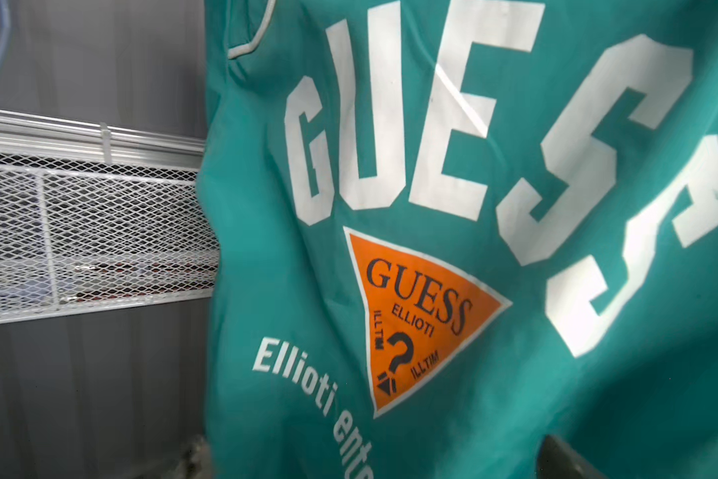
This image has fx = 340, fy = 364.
1. Must the jaws be moved left so they line up with the white basket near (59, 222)?
1: No
2: Yes
2
2. Ignoring left-right and up-down, how far ahead of the fingers along the tool axis is the white basket?
1: 75.8 centimetres
2: 9.2 centimetres
3: 18.5 centimetres
4: 37.5 centimetres
3
